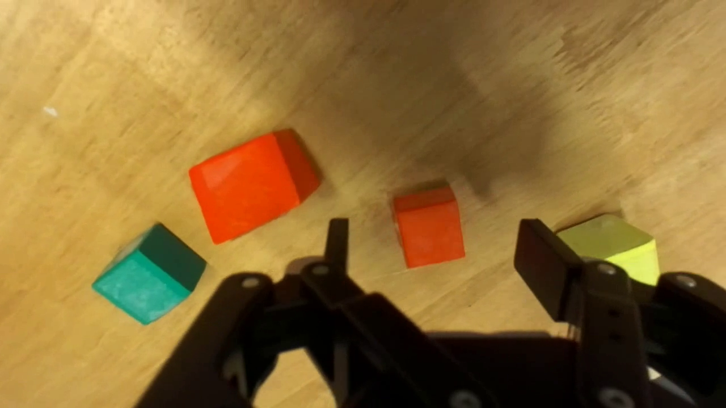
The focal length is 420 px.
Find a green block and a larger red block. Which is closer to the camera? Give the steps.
Green block: pixel (150, 274), depth ≈ 18.9 cm
Larger red block: pixel (249, 190), depth ≈ 16.1 cm
Compare the depths: 16.1 < 18.9
Answer: larger red block
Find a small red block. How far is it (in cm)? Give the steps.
Position in the image: (433, 235)
Edges: (421, 189), (437, 263)
Apparent span = sqrt((437 - 421)^2 + (263 - 189)^2) = 76 px
True span ≈ 3.5 cm
Distance from the camera = focal length * true span / apparent span = 420 * 3.5 / 76 = 19.3 cm
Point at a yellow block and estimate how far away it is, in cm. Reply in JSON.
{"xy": [615, 241], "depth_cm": 18.9}
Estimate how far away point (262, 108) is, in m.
0.178
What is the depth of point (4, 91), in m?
0.172
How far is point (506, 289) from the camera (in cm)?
22.8
